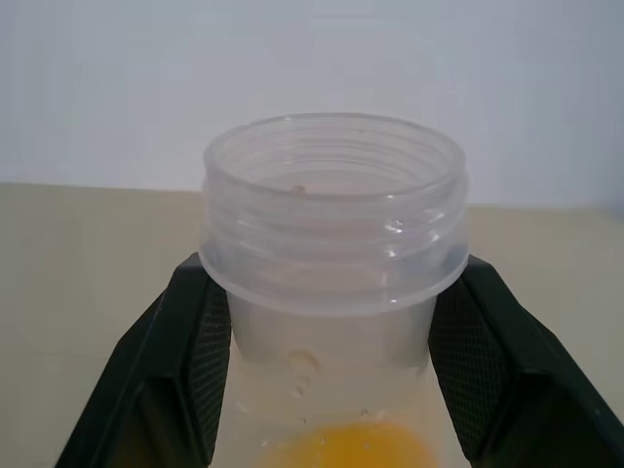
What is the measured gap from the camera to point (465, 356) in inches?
2.72

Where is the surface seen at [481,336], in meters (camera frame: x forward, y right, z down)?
(0.065, 0.030, 0.018)

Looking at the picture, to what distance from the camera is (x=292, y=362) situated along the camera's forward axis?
7.6cm

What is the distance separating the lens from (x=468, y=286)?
7.1cm

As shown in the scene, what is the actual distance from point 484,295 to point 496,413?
0.019m

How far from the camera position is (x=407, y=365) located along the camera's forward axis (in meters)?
0.082

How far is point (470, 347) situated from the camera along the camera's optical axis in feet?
0.222

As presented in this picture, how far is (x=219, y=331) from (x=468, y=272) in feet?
0.159

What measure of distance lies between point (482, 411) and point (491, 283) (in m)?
0.023

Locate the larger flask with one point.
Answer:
[331, 282]

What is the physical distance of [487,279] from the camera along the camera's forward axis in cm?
7.2

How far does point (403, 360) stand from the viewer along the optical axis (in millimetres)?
80

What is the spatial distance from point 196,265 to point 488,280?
5.6 centimetres

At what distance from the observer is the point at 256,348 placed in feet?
0.254

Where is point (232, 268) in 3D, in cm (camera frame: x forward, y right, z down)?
(7.3, -1.4, 0.7)
